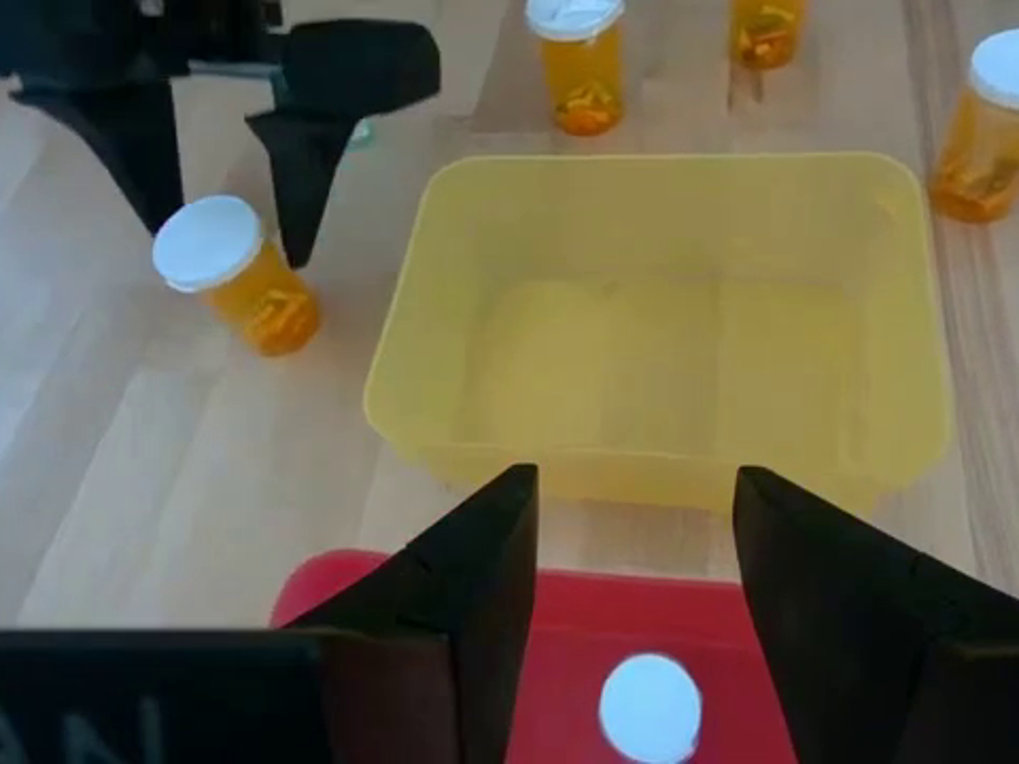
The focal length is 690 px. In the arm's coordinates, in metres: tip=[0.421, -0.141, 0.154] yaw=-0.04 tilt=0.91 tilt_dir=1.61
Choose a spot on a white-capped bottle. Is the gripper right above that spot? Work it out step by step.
White-capped bottle: pixel (650, 707)
Where the gripper would land: (645, 640)
Error right in the image: about 0.001 m
Error up in the image: about -0.017 m
Image right, in the arm's axes = (cos(yaw), sin(yaw)) = (cos(-0.04), sin(-0.04)) = (0.999, -0.040)
Image up, in the arm's axes = (-sin(yaw), cos(yaw)) = (0.040, 0.999)
Move = error right * image right + error up * image up = 0.001 * (0.999, -0.040) + (-0.017) * (0.040, 0.999) = (0.000, -0.017) m
New position = tip + move = (0.421, -0.141) + (0.000, -0.017) = (0.421, -0.158) m
Distance to move = sqrt(0.000^2 + (-0.017)^2) = 0.017 m
Lined up (within 0.02 m)? 0.017 < 0.02, so yes
